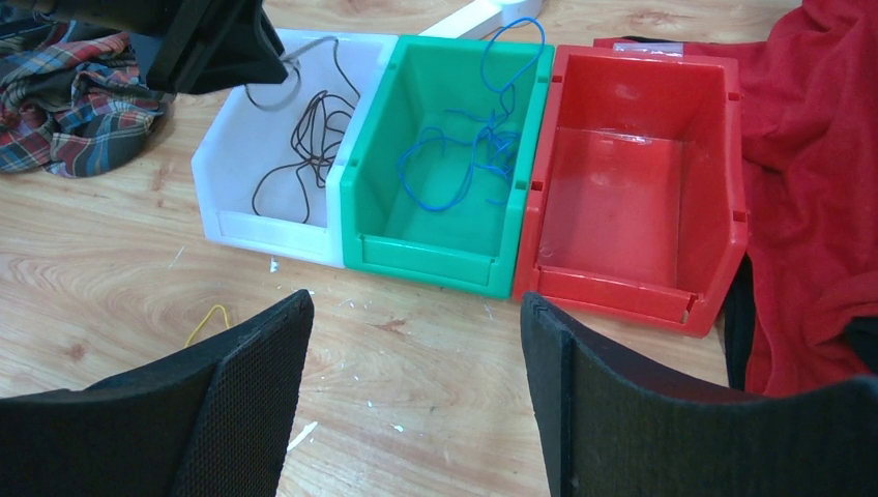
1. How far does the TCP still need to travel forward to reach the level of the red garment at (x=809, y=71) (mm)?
Around 210 mm forward.
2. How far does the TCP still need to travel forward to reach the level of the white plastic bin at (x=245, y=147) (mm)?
Around 213 mm forward.
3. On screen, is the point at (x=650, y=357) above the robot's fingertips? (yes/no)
No.
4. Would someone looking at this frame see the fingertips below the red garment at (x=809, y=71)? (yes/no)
Yes.
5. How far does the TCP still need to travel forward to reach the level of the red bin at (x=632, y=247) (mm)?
Around 129 mm forward.
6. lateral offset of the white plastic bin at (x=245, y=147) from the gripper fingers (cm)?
For the white plastic bin at (x=245, y=147): 14.9 cm left.
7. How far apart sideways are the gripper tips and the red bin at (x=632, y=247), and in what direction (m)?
Probably 0.150 m right.
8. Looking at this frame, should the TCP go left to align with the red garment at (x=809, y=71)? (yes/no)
No.
